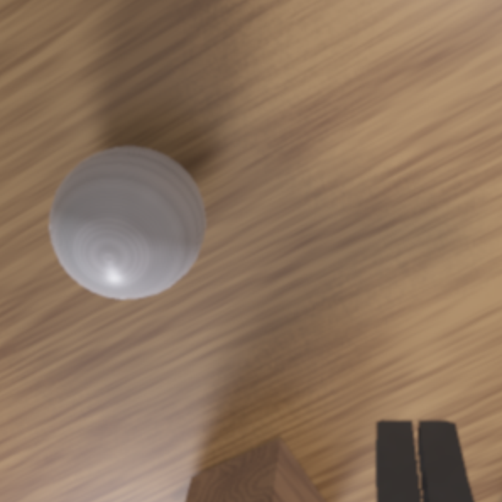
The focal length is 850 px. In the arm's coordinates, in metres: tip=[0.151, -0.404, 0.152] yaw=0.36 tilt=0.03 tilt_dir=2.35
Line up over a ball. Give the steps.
Ball: pixel (127, 222)
Where the gripper would land: (384, 116)
Offset right in the picture: about -0.067 m
Offset up in the picture: about -0.016 m
Picture right, in the arm's axes = (cos(yaw), sin(yaw)) = (cos(0.36), sin(0.36)) = (0.936, 0.352)
Picture up, in the arm's axes = (-sin(yaw), cos(yaw)) = (-0.352, 0.936)
Move = offset right * picture right + offset up * picture up = -0.067 * (0.936, 0.352) + (-0.016) * (-0.352, 0.936) = (-0.057, -0.039) m
Goal = tip + move = (0.151, -0.404) + (-0.057, -0.039) = (0.094, -0.443) m
Distance to move = sqrt((-0.057)^2 + (-0.039)^2) = 0.069 m
Lined up already (within 0.02 m)? 0.069 >= 0.02, so no
